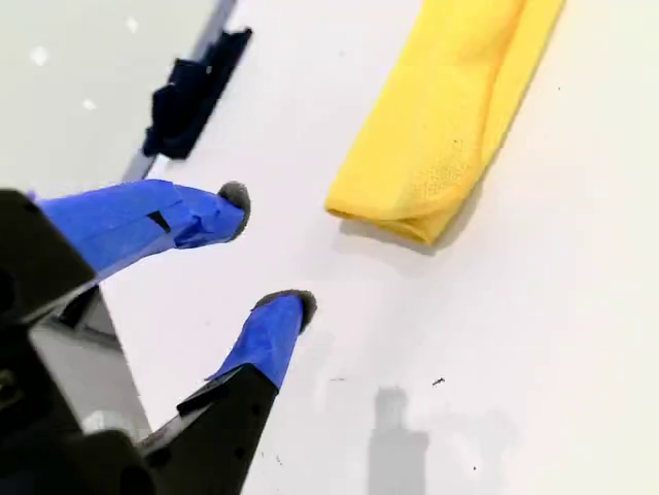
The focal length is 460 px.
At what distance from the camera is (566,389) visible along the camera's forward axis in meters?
0.162

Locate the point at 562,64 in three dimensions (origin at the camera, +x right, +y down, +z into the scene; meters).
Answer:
(0.110, -0.088, 0.225)

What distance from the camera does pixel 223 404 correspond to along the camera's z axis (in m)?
0.090

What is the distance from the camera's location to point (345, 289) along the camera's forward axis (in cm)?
27.0

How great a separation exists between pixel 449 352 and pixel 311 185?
0.559ft

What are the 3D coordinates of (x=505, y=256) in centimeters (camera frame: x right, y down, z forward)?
(7.5, 0.4, 20.4)

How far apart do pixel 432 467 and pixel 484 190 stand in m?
0.127

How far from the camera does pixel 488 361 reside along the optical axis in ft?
0.616

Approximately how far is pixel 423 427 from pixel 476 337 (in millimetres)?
43

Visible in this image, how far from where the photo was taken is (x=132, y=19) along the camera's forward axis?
2.293 feet

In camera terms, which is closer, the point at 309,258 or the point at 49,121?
the point at 309,258

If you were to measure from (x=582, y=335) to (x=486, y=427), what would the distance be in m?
0.049

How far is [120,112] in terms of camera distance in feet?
2.442

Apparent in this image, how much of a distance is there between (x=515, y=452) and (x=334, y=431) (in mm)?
91

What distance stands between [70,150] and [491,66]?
0.704 meters

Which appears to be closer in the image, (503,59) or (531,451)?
(531,451)

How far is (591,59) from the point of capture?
21.4 cm

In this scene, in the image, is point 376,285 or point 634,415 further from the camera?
point 376,285

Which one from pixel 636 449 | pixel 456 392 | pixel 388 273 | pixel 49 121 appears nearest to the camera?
pixel 636 449

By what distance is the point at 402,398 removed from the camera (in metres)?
0.209

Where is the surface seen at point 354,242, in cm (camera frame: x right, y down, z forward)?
(1.3, -0.2, 28.1)

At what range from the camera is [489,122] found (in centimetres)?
22.9

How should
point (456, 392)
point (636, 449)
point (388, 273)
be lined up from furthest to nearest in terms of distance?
point (388, 273) > point (456, 392) > point (636, 449)
